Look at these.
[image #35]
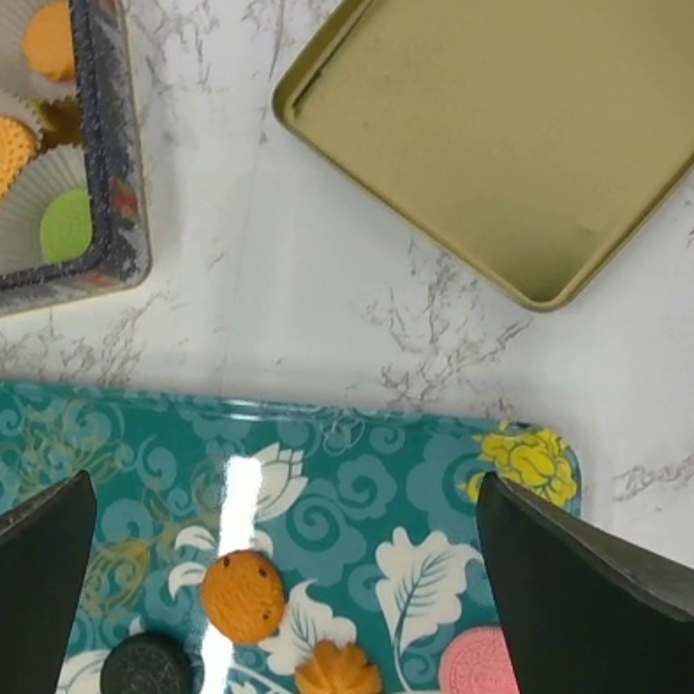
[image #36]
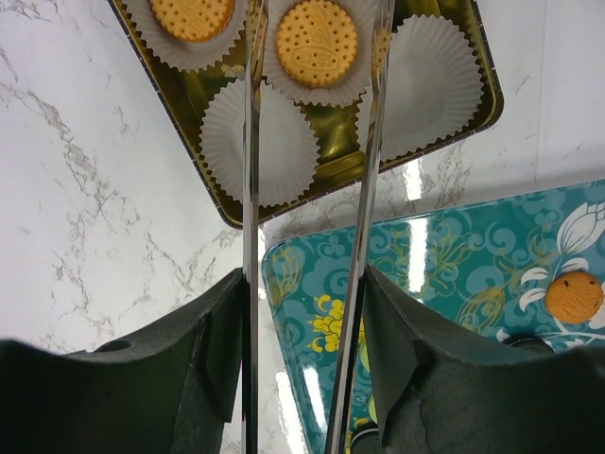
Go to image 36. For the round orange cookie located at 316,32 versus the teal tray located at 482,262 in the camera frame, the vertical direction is up.
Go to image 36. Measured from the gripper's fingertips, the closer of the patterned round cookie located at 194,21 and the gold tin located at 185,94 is the gold tin.
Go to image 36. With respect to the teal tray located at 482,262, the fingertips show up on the left side of the frame.
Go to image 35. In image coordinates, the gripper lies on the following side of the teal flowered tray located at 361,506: left.
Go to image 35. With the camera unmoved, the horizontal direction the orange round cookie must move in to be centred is right.
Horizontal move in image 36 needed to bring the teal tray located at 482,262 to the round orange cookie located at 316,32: left.
